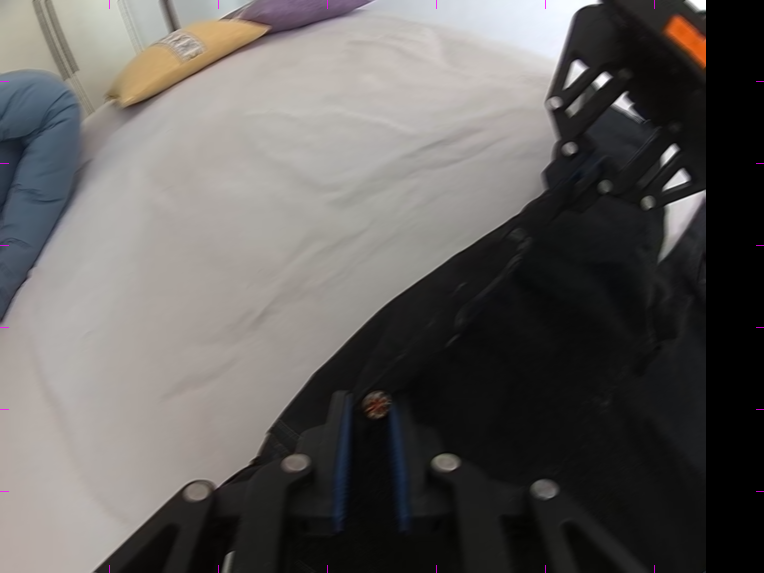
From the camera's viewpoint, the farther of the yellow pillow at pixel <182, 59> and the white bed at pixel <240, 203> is the yellow pillow.
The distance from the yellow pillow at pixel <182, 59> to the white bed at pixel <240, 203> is seventy centimetres.
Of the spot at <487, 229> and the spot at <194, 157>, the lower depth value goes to the spot at <487, 229>.
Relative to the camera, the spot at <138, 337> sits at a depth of twenty-eight centimetres.
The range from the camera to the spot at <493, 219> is thirty centimetres.
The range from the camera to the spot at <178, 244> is thirty-four centimetres.
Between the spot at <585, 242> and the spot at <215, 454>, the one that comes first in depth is the spot at <215, 454>.
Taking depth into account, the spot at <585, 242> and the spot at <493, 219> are ten centimetres apart.
